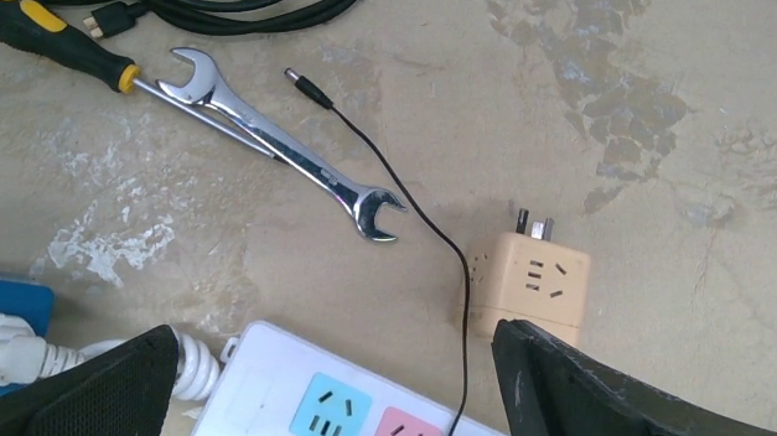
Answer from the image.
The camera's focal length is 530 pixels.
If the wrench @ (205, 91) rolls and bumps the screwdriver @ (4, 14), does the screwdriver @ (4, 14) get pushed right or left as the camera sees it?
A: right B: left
B: left
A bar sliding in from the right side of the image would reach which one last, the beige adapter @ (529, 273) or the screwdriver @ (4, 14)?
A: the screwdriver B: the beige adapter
A: the screwdriver
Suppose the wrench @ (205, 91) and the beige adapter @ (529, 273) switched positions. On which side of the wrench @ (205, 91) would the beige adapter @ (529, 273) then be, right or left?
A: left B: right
A: left
